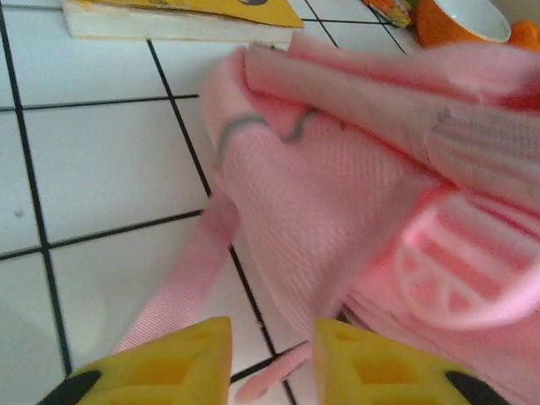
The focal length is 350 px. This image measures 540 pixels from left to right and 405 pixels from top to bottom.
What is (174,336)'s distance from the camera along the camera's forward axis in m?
0.078

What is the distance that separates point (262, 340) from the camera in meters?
0.200

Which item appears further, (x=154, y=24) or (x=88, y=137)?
(x=154, y=24)

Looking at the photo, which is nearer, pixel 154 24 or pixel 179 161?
pixel 179 161

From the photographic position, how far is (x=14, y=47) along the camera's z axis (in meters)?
0.244

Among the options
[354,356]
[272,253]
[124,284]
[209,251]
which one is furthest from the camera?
[209,251]

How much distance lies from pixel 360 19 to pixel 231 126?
331 millimetres

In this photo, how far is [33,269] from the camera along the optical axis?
0.179m

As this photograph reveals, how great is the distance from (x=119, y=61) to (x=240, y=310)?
0.687 ft

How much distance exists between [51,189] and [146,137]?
0.228 feet

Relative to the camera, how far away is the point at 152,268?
0.199 metres

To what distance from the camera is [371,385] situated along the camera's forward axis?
61 mm

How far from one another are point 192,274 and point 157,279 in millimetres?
20

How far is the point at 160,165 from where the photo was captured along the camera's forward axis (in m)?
0.235

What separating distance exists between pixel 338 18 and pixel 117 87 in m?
0.282

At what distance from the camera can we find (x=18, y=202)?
0.193 m

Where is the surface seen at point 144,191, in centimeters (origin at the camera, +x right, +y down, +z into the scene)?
(-8.0, -0.7, 22.2)

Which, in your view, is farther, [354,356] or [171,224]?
[171,224]

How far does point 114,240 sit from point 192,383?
0.526 feet

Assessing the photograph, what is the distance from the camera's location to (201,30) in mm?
304

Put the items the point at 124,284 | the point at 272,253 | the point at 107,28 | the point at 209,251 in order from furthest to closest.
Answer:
the point at 107,28 > the point at 209,251 > the point at 124,284 > the point at 272,253

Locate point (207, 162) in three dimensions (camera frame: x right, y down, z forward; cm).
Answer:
(-4.5, -2.9, 25.0)

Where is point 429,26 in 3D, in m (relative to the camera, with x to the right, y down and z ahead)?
(0.187, -0.206, 0.412)
